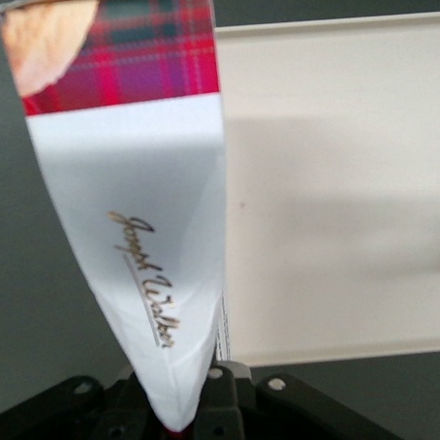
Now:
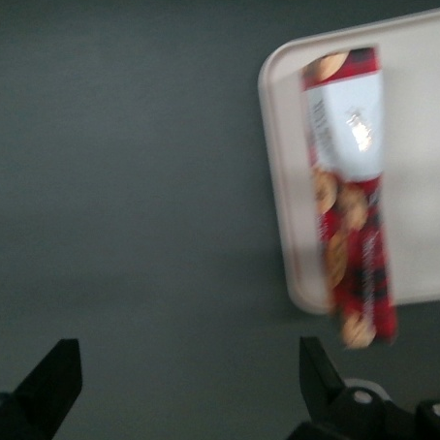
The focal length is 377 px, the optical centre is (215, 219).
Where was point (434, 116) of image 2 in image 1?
[351, 136]
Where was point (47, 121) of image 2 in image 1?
out of view
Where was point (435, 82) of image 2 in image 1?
[353, 97]
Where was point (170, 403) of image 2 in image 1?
out of view
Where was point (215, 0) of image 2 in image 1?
out of view
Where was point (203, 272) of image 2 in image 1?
[69, 303]
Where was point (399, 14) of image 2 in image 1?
[316, 11]
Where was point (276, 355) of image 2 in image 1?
hidden
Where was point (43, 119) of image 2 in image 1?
out of view
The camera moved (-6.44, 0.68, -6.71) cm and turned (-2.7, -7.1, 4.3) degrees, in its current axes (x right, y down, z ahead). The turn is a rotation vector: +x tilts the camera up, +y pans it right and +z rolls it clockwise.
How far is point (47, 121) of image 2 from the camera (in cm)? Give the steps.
In image 1: out of view, so can't triangulate
Depth by eye ≈ 36.8 cm
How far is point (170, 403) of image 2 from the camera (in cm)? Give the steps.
In image 1: out of view, so can't triangulate
Depth by eye ≈ 44.5 cm
